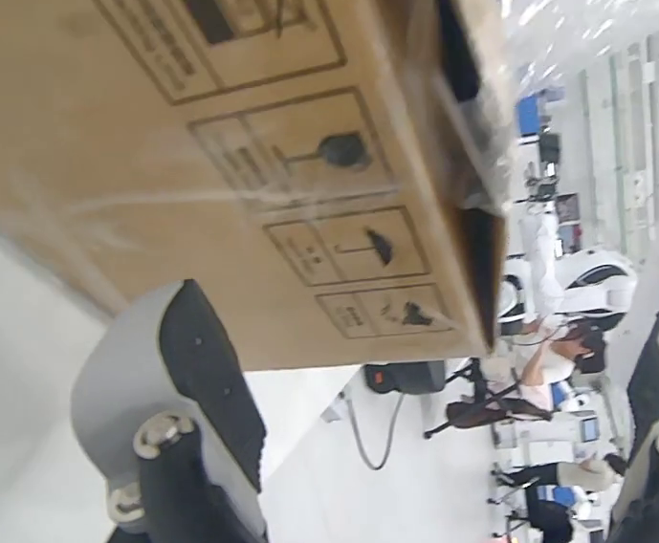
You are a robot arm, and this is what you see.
the spot at <187, 283> depth from viewpoint - 0.112 metres
the spot at <223, 193> depth from viewpoint - 0.148 metres
the spot at <388, 283> depth from viewpoint - 0.167 metres
the spot at <348, 509> depth from viewpoint - 1.997 metres
the spot at <245, 285> depth from viewpoint - 0.185 metres
the spot at <177, 336> depth from viewpoint - 0.102 metres
